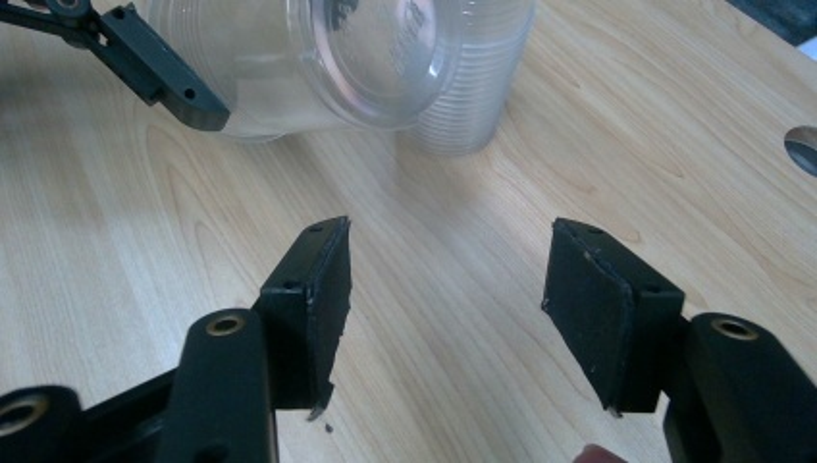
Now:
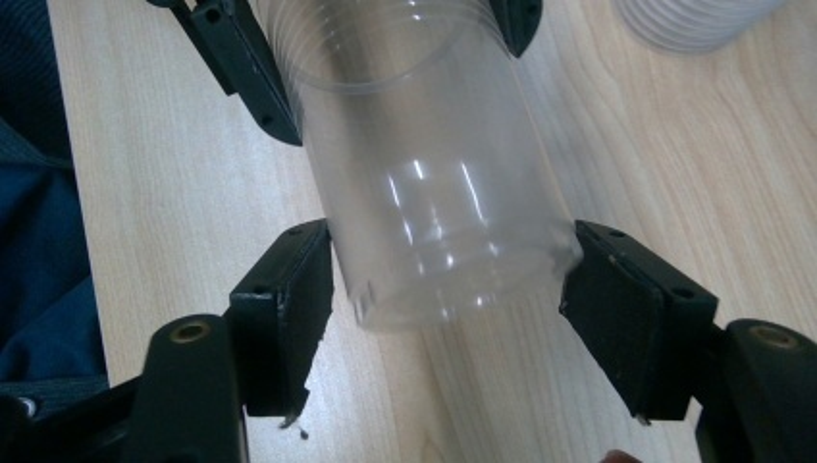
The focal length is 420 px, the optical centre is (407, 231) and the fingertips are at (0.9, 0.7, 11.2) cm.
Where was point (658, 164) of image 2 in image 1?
[473, 233]
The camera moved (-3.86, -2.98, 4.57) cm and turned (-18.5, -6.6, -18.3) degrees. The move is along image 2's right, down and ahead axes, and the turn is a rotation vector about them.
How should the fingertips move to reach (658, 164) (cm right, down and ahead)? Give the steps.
Same point in image 1: (473, 233)
Lens distortion: small
Corrected for the turn = (473, 233) rotated by (18.5, 6.6, 18.3) degrees = (546, 124)
Parallax in x = 546 - 658 = -112 px
Pixels from centre = 546 - 407 = 139 px
Depth = (focal length × move right - pixels from centre × move ahead) / parallax = (420 × (-3.86) - 139 × 4.57) / (-112) = (-1621.2 - 635.23) / (-112) = -2256.43 / (-112) = 20.1 cm
Right of the camera = (x - centre x) × depth / focal length = (658 - 407) × 20.1 / 420 = 12.0 cm
Down from the camera = (y - centre y) × depth / focal length = (164 - 231) × 20.1 / 420 = -3.2 cm
Offset = (right, down, depth) - fingertips = (12.0, -3.2, 20.1) - (0.9, 0.7, 11.2) = (11.1, -3.9, 8.9) cm
Is that point where the fingertips would close? no
